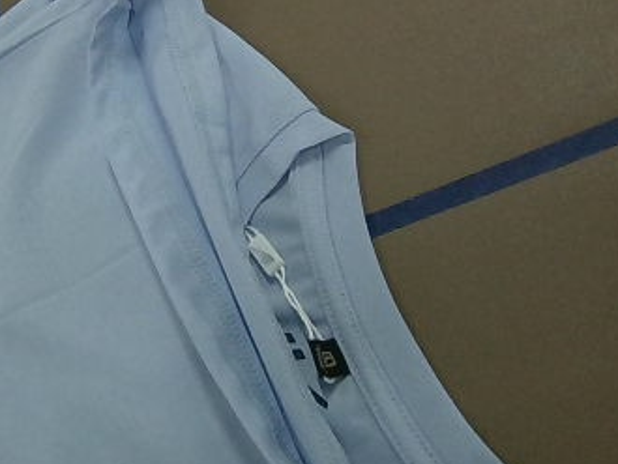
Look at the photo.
Estimate how far from the lens the point at (330,253) is. Report lengths in millimeters. Digits only.

337

Report the depth value at the point at (38,371). Report lengths in millimeters. Digits only.

364

closest to cam between the point at (506,405) and the point at (88,186)?

point at (506,405)

Judging from the image, how far is the point at (330,253) from the point at (88,186) in millimeters? Digits only.

127

Depth of the point at (218,176) minus depth of the point at (285,461) in millimeters? Digits only.

53

